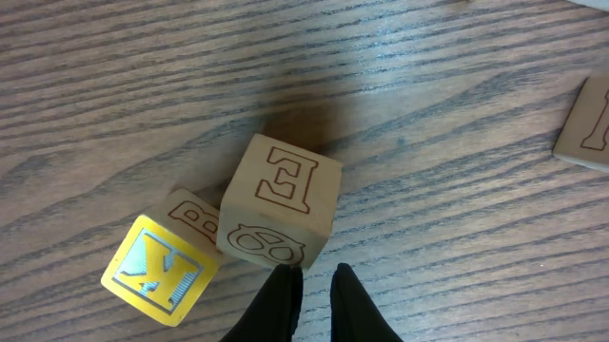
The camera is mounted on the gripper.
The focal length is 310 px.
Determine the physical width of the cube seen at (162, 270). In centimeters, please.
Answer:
2.9
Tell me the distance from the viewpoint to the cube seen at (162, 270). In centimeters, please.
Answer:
9.7
